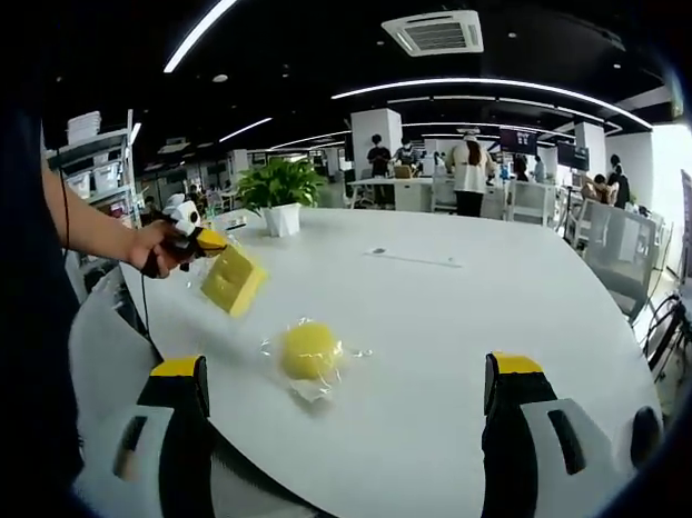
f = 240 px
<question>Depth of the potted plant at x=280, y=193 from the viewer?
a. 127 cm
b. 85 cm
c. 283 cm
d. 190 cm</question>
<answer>b.</answer>
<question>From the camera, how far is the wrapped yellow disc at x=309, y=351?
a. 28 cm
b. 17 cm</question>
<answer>a.</answer>
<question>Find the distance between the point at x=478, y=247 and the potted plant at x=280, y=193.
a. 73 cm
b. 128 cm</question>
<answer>a.</answer>
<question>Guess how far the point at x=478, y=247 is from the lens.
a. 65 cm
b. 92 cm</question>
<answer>a.</answer>
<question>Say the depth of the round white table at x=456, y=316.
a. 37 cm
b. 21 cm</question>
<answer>a.</answer>
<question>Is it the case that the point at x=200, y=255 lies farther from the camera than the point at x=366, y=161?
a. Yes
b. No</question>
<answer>b.</answer>
